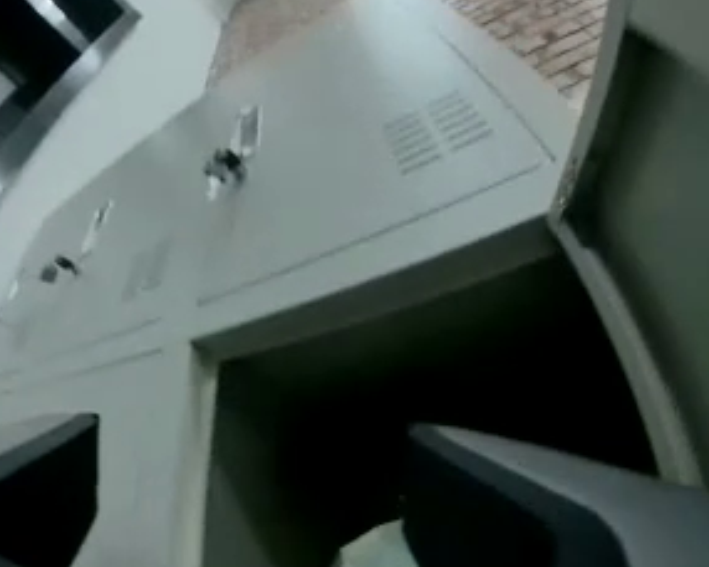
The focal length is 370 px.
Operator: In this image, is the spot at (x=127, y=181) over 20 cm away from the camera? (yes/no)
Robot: Yes.
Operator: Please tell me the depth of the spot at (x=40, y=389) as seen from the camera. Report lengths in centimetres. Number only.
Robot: 30.7
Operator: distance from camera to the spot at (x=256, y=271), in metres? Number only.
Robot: 0.254
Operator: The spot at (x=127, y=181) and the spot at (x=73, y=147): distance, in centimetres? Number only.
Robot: 64.6
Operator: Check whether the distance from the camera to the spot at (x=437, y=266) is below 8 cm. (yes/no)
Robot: No.
